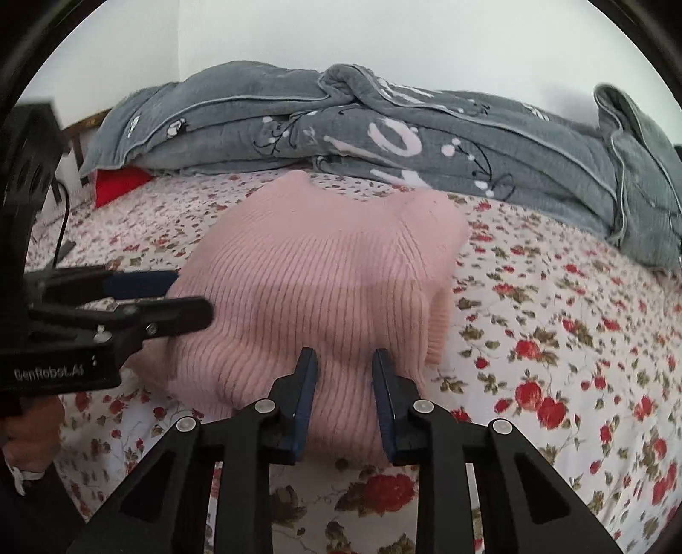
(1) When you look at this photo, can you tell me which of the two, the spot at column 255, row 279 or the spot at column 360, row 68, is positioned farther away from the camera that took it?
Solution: The spot at column 360, row 68.
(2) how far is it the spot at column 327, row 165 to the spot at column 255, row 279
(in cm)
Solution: ~40.2 cm.
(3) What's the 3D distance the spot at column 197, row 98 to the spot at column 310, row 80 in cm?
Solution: ~26.7 cm.
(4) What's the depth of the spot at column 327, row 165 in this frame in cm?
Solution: ~46.6 cm.
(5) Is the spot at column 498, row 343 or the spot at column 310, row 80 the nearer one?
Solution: The spot at column 498, row 343.
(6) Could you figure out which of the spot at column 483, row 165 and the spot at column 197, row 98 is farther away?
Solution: The spot at column 197, row 98.
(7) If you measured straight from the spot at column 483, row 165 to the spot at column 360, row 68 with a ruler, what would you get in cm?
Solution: ~31.8 cm.
